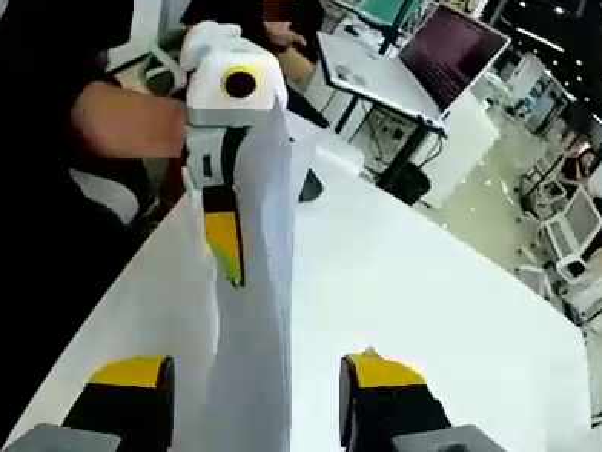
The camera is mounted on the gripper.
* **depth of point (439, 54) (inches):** 25.1
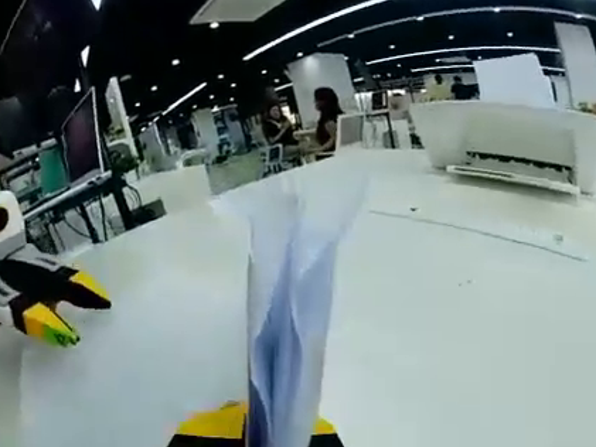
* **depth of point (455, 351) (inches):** 5.8
